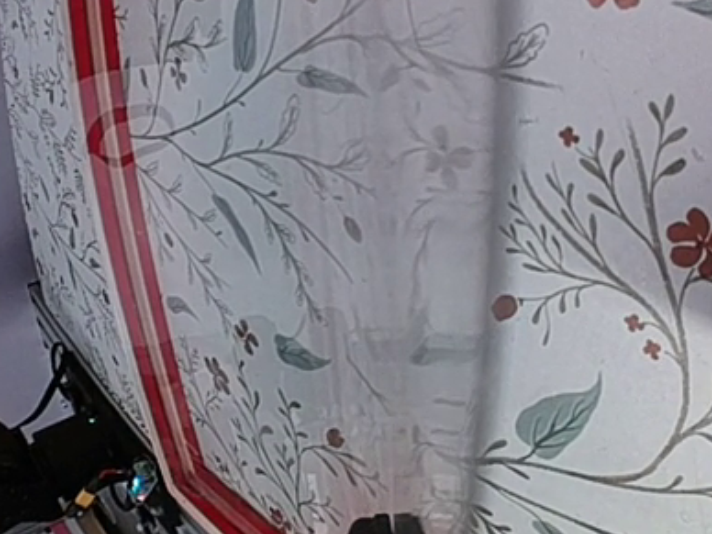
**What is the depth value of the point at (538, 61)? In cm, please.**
11.2 cm, roughly.

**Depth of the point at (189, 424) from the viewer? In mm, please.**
Around 329 mm.

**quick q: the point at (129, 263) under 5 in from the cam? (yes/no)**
No.

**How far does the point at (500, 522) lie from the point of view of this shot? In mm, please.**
Around 165 mm.

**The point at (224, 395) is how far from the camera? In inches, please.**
Estimated at 11.0 in.

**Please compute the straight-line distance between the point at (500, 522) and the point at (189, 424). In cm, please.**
It comes to 21.1 cm.

